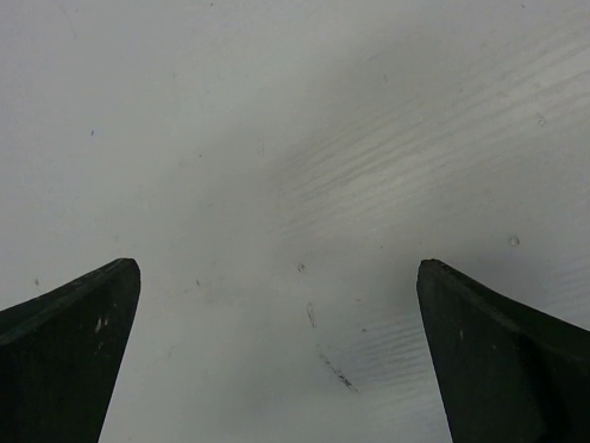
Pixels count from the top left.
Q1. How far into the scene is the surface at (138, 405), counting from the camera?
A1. 26.8 centimeters.

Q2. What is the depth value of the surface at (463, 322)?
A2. I'd say 11.0 centimeters.

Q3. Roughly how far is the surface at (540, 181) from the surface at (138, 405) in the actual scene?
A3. That's roughly 23.9 centimeters.

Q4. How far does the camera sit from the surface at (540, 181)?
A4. That's 17.4 centimeters.

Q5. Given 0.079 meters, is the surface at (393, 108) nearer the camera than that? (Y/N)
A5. N

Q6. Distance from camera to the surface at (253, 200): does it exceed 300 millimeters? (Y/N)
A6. N

